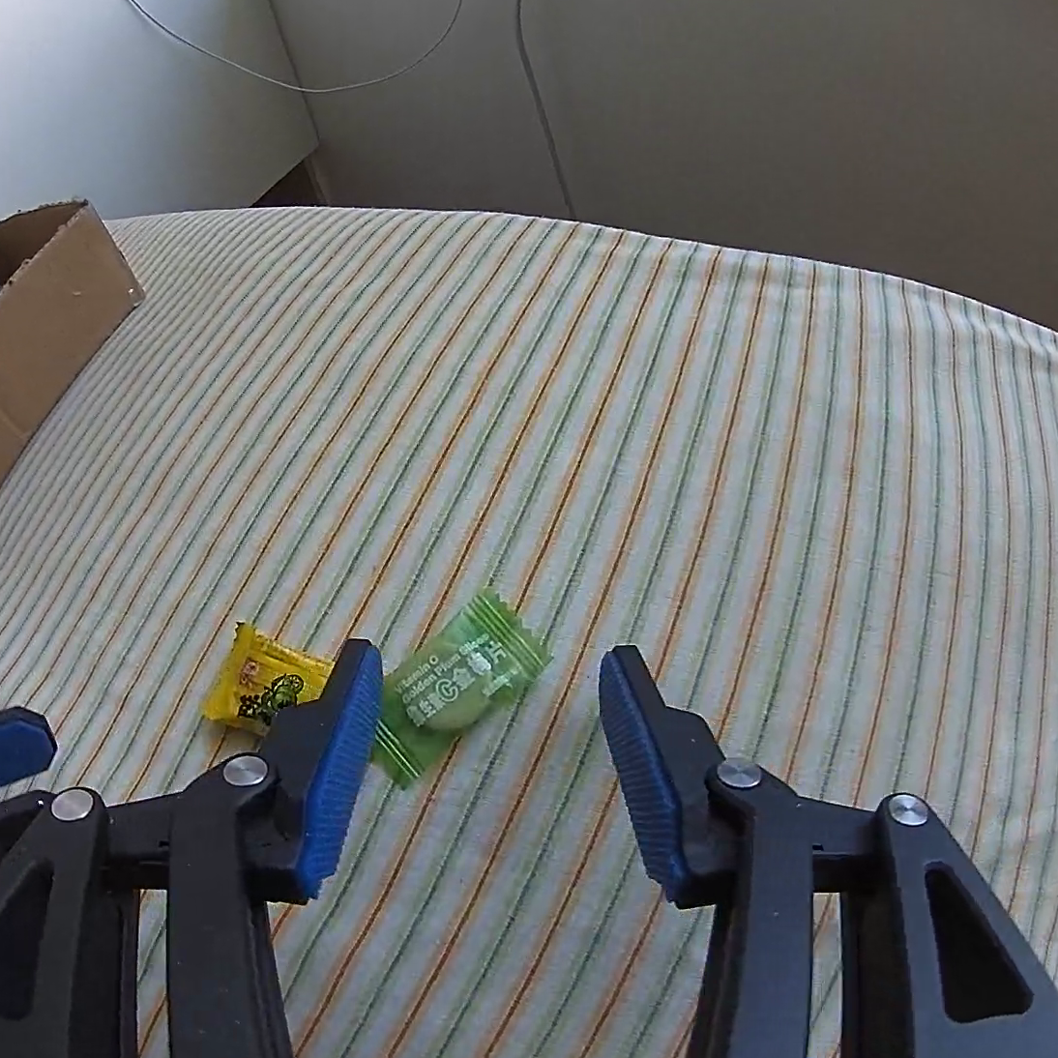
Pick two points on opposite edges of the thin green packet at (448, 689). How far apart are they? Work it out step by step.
Actual size ≈ 2.2 cm
Endpoints: (414, 653), (476, 720)
Size in the image = √((476 − 414)² + (720 − 653)²) = 91 px
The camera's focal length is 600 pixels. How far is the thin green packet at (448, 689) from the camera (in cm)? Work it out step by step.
Depth = focal length × actual size / size in the image = 600 × 2.2 / 91 = 14.5 cm
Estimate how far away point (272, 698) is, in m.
0.132
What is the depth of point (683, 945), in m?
0.096
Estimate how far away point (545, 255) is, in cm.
21.1
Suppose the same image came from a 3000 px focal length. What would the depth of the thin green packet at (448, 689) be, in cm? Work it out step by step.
Depth = focal length × actual size / size in the image = 3000 × 2.2 / 91 = 72.5 cm
